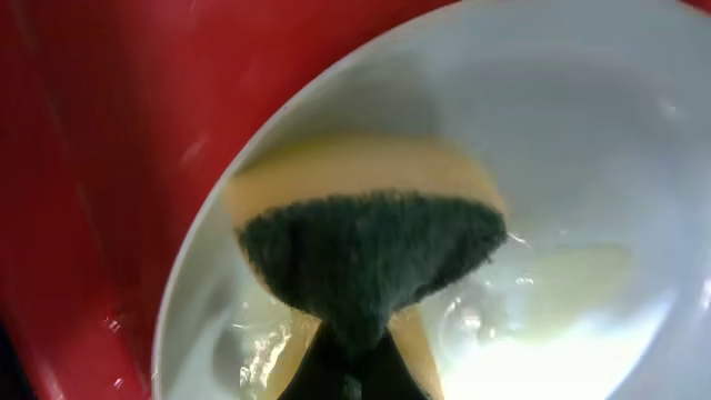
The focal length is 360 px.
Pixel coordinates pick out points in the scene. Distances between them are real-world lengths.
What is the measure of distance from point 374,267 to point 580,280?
74 millimetres

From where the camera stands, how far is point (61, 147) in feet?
0.27

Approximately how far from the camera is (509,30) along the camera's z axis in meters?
0.08

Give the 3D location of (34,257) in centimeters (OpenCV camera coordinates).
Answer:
(-7.4, 1.3, 8.2)

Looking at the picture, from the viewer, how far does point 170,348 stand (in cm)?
9.7

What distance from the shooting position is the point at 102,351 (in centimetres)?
9.4

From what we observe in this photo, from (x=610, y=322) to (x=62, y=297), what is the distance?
0.529ft

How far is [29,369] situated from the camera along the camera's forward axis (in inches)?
3.33

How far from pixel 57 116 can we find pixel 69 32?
1.8 cm

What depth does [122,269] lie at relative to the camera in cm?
9.2

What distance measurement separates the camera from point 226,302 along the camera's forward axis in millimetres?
96

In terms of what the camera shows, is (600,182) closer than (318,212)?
No

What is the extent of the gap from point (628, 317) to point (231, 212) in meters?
0.13

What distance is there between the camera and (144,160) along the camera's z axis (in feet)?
0.28

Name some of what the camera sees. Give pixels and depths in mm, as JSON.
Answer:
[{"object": "plate", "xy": [601, 132], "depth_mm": 95}]

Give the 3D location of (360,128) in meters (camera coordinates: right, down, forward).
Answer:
(0.001, -0.018, 0.088)
